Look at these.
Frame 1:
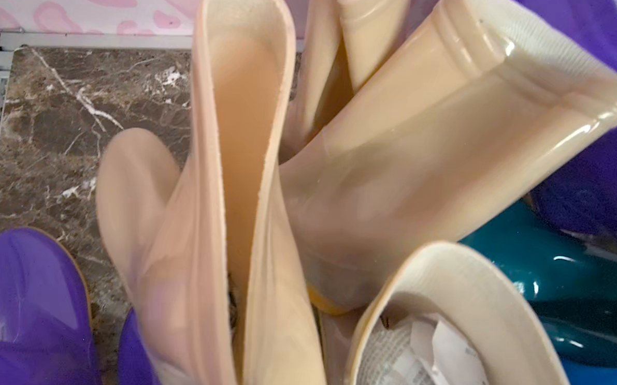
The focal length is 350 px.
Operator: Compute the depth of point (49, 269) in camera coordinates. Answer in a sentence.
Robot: Measured from the camera, point (49, 269) is 31.9cm away.
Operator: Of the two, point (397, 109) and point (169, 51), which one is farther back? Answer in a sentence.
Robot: Of point (397, 109) and point (169, 51), the camera is farther from point (169, 51).
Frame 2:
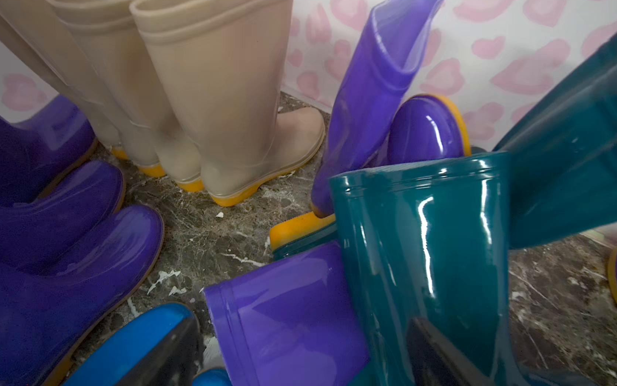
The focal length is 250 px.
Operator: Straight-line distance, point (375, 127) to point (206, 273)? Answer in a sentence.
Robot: From point (375, 127) to point (206, 273) it is 28.2cm.
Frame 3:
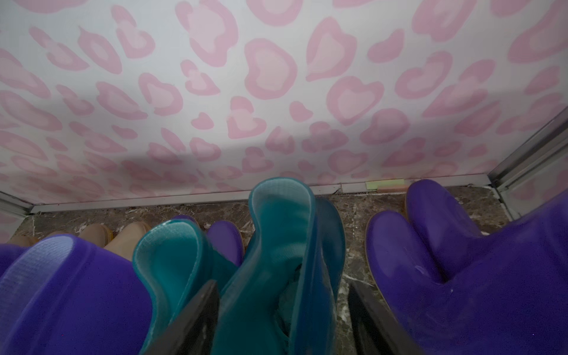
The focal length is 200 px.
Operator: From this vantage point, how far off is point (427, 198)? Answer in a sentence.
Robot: In camera coordinates, point (427, 198) has a depth of 32.8cm.
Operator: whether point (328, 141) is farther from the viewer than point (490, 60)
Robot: Yes
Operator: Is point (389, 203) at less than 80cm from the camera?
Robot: Yes
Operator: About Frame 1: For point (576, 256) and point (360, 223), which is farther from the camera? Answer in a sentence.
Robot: Looking at point (576, 256) and point (360, 223), the one further back is point (576, 256).
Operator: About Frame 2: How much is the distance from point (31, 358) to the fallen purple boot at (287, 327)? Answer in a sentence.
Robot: The Euclidean distance from point (31, 358) to the fallen purple boot at (287, 327) measures 23.6cm.
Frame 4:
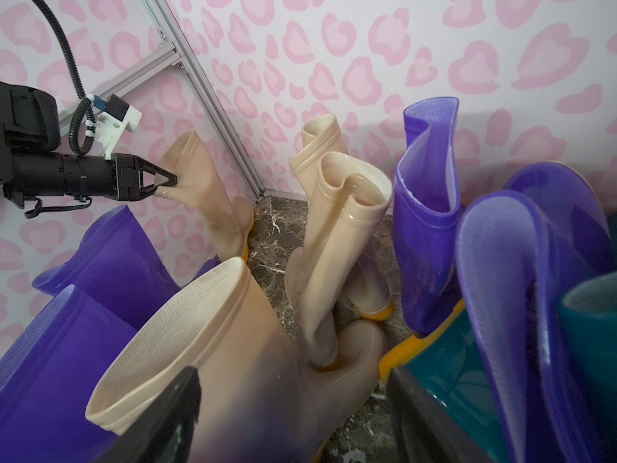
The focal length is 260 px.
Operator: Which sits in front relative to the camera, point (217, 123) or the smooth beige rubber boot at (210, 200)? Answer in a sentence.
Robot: Out of point (217, 123) and the smooth beige rubber boot at (210, 200), closest to the camera is the smooth beige rubber boot at (210, 200).
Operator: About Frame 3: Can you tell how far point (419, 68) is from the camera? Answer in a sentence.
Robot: The photo places point (419, 68) at a depth of 23.9cm.
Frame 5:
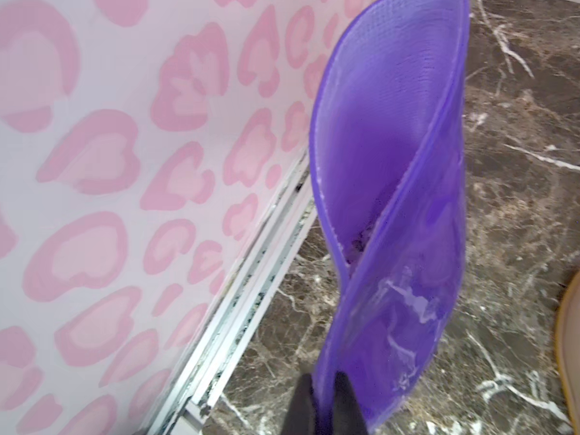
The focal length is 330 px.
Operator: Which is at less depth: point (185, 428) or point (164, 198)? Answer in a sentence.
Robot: Of point (185, 428) and point (164, 198), the one in front from the camera's view is point (164, 198).
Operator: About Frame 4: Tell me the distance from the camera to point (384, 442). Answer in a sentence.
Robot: The distance from the camera to point (384, 442) is 32.9cm.
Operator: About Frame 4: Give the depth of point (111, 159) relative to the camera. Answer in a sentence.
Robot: Along the camera's viewing axis, point (111, 159) is 36.7cm out.
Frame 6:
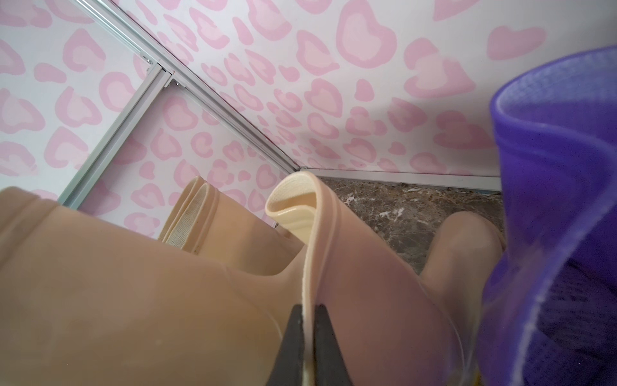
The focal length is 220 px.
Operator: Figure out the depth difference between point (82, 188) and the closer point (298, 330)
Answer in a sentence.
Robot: Behind point (298, 330), at a greater camera distance, sits point (82, 188), by 31.6cm.
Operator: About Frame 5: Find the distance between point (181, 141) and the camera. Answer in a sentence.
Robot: The z-distance from the camera to point (181, 141) is 28.0cm.
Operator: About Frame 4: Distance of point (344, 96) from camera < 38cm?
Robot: No
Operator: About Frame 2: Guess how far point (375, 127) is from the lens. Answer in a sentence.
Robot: The photo places point (375, 127) at a depth of 20.3cm.
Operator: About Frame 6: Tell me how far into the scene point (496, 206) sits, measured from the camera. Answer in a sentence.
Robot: From where the picture was taken, point (496, 206) is about 29.5cm away.
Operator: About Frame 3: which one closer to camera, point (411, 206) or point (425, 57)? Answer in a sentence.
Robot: Comparing point (411, 206) with point (425, 57), the nearer to the camera is point (425, 57).
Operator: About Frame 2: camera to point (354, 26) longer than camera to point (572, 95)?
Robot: Yes
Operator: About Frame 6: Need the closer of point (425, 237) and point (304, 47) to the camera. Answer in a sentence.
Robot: Of point (425, 237) and point (304, 47), the one in front from the camera's view is point (304, 47).
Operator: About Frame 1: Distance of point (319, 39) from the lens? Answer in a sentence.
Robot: Point (319, 39) appears at a camera distance of 26.5cm.
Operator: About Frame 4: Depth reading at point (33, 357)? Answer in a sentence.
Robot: Looking through the camera, point (33, 357) is about 23.3cm away.
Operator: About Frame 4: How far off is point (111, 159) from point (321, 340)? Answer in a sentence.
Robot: The real-world distance between point (321, 340) and point (111, 159) is approximately 38.8cm.
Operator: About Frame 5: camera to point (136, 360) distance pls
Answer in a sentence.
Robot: The distance between the lens and point (136, 360) is 36.3cm.
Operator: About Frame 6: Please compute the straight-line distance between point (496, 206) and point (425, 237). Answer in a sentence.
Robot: Measured point to point, point (496, 206) and point (425, 237) are 9.8cm apart.
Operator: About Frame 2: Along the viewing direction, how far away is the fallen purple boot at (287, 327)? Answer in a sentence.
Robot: Seen from the camera, the fallen purple boot at (287, 327) lies at a depth of 19.6cm.
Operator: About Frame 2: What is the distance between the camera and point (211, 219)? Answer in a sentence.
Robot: The camera depth at point (211, 219) is 37.7cm.
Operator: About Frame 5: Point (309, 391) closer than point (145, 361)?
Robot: Yes
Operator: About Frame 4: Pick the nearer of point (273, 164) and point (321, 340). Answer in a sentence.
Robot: Between point (273, 164) and point (321, 340), the one closer to the camera is point (321, 340).
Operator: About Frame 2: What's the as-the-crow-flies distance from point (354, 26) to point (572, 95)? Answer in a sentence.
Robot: A straight line from point (354, 26) to point (572, 95) would be 31.0cm long.
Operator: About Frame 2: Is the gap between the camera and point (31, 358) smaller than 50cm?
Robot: Yes
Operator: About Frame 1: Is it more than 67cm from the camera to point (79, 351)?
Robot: No
